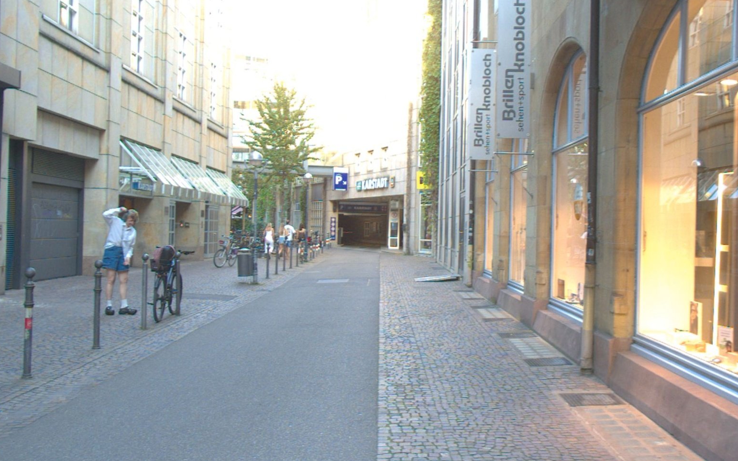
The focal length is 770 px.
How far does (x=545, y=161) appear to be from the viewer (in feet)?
36.7

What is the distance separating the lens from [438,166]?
33.0m

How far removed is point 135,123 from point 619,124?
62.7ft

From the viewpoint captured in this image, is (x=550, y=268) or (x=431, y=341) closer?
(x=431, y=341)

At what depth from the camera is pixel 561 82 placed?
35.2 ft

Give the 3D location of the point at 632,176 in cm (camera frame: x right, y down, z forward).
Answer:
(250, -49, 726)

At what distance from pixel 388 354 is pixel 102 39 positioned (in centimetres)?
1539

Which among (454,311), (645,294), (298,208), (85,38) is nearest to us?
(645,294)

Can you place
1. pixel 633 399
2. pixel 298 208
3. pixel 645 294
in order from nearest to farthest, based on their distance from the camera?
pixel 633 399 < pixel 645 294 < pixel 298 208

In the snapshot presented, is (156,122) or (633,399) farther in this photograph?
(156,122)

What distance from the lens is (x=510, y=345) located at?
9.82 metres

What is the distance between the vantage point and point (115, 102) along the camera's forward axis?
71.6 feet

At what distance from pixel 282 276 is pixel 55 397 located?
17.7m

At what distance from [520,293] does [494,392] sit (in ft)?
22.3

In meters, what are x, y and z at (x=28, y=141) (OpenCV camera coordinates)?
(-7.32, -1.83, 16.83)

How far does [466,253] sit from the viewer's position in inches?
813

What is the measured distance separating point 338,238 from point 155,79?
31307mm

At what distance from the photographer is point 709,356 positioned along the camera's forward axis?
6.09 m

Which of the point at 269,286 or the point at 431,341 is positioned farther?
the point at 269,286

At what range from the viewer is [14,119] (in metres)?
16.1

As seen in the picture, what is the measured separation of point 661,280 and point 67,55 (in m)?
15.9

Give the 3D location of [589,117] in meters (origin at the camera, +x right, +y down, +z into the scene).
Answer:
(2.66, -1.30, 9.20)

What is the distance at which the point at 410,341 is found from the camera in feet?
33.4
